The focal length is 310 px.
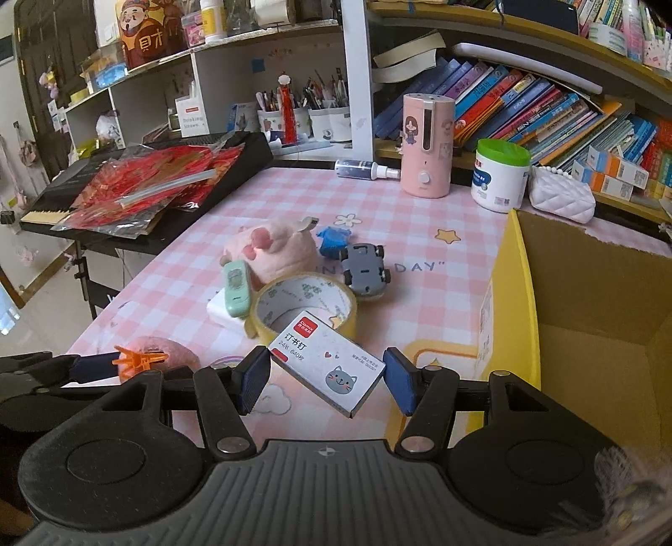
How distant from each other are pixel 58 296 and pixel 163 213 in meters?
1.966

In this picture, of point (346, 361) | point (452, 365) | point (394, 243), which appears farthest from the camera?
point (394, 243)

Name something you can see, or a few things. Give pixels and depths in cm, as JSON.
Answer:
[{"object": "yellow carton", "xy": [510, 303], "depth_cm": 18.2}, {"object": "staple box", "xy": [332, 365], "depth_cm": 13.2}]

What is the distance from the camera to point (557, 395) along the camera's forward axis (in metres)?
0.210

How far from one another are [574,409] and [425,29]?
25.97 inches

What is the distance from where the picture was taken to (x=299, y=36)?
26.36 inches

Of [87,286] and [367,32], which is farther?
[87,286]

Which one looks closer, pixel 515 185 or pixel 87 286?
pixel 515 185

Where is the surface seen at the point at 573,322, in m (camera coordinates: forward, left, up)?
(0.248, -0.260, -0.045)

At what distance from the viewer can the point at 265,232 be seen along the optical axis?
291 mm

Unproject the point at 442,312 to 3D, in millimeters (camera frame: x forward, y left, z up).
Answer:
(302, -120, -33)

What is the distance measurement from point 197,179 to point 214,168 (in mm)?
56

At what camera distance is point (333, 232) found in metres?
0.380

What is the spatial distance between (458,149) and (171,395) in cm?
61.7

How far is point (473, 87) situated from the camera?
0.467m

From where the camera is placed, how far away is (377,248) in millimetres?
311

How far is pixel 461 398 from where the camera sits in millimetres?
84

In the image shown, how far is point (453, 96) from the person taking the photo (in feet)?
1.635
